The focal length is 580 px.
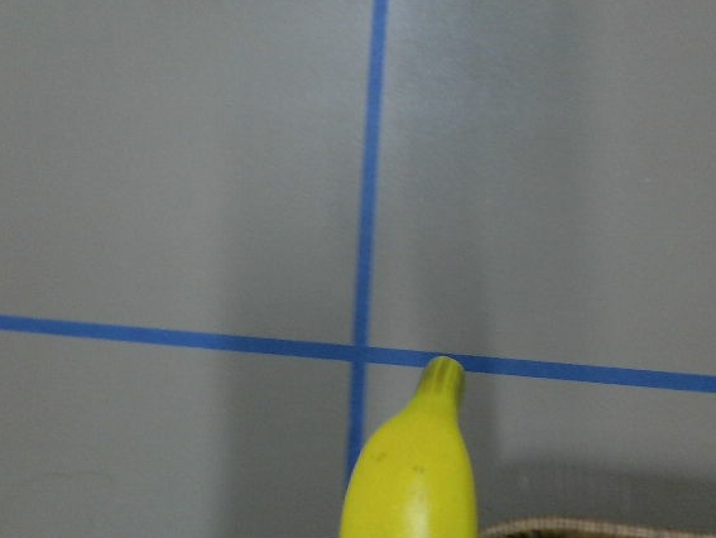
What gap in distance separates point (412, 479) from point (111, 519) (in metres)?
0.367

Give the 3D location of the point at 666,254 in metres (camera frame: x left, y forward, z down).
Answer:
(-0.192, 0.363, -0.009)

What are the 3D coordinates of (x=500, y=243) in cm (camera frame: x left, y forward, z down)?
(-9.5, 38.8, -1.7)

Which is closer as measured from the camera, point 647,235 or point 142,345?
point 647,235

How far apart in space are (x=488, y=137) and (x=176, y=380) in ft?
0.935

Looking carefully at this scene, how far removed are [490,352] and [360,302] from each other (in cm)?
9.4

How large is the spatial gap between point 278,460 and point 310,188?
194 millimetres

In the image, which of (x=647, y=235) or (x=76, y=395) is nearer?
(x=647, y=235)

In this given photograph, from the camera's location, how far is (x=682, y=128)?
1.211ft

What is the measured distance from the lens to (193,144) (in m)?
0.450

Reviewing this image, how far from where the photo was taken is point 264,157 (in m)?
0.437

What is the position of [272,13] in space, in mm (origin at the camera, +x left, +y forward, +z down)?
(67, 449, -199)

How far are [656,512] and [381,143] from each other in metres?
0.291

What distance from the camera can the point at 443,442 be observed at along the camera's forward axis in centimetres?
15.8

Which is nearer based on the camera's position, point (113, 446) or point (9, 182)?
point (113, 446)

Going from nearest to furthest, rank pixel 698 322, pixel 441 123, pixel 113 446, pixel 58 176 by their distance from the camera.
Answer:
1. pixel 698 322
2. pixel 441 123
3. pixel 113 446
4. pixel 58 176

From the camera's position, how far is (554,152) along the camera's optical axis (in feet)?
1.266

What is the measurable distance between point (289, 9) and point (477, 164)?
0.633ft

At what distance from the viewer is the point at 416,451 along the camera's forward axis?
15.3 centimetres

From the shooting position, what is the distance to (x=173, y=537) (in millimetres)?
421

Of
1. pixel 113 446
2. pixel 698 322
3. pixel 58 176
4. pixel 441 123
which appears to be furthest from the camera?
pixel 58 176

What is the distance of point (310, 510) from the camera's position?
15.71 inches

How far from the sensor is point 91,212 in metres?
0.456
